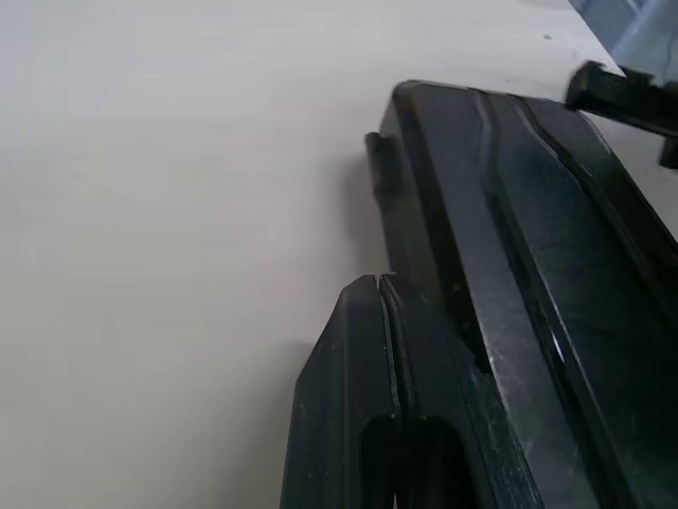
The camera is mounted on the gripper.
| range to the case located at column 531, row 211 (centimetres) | 11.2 |
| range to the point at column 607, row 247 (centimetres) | 11.1 |
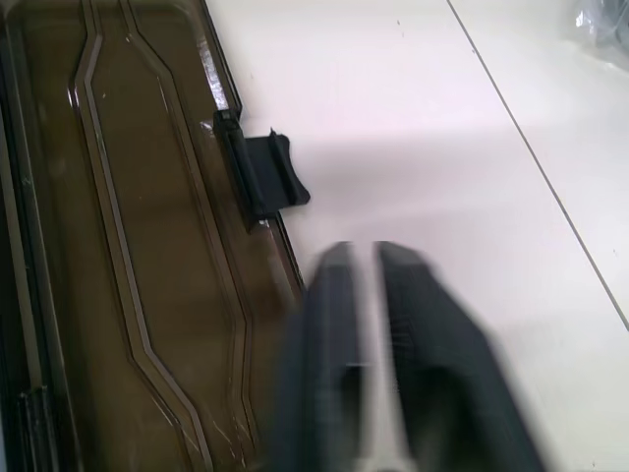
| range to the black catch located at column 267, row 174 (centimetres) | 16.3 |
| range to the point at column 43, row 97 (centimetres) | 15.2 |
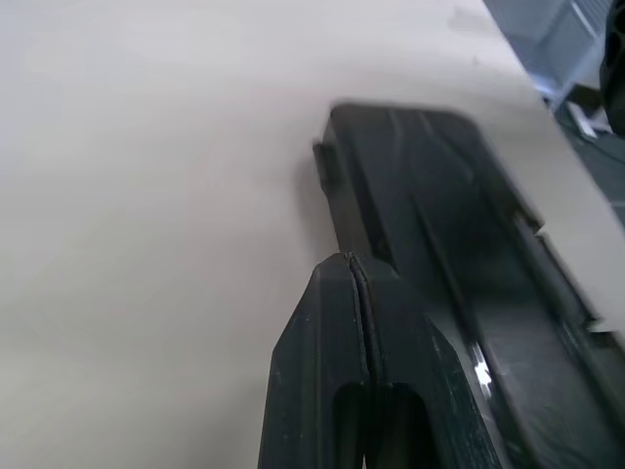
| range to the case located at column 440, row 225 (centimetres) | 13.4 |
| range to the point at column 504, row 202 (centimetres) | 15.0 |
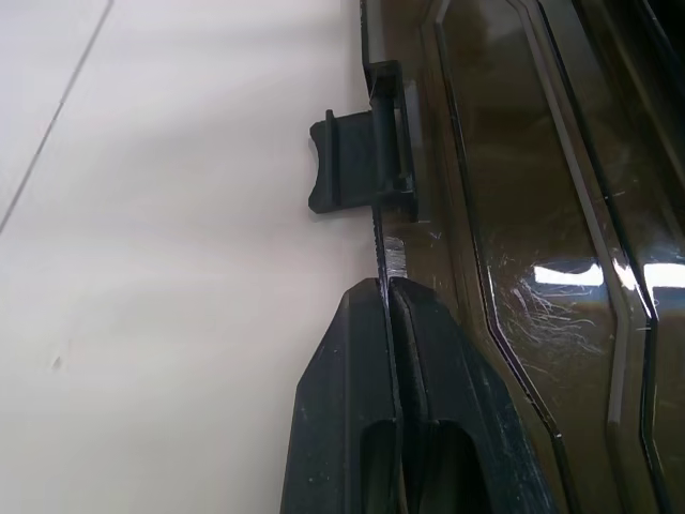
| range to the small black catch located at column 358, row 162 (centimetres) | 11.6 |
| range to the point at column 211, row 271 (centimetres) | 11.8 |
